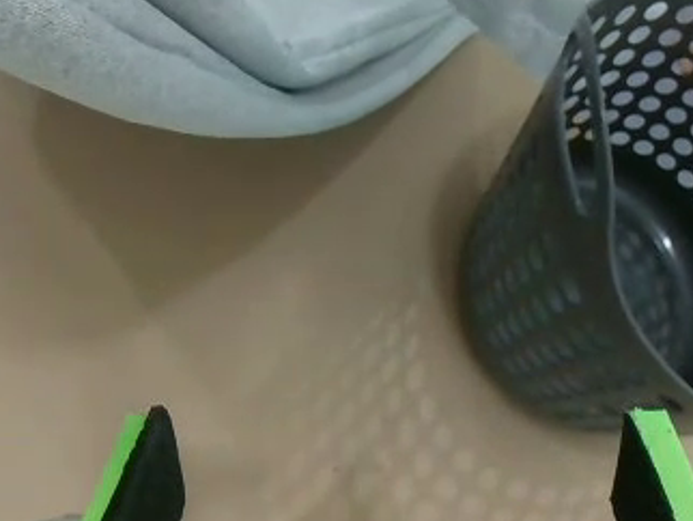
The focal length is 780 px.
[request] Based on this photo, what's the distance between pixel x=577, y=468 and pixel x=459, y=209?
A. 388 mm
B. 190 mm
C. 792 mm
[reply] B. 190 mm
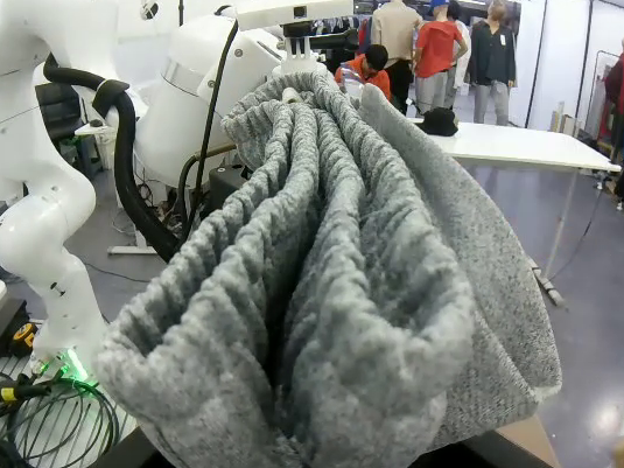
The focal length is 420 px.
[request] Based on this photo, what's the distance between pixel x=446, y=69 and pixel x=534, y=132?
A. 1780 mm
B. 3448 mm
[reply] A. 1780 mm
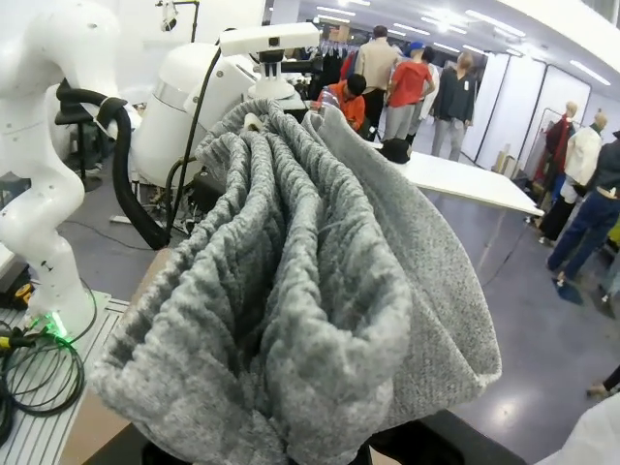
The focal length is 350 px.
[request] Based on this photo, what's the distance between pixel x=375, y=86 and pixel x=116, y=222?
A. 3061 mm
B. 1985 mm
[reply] A. 3061 mm
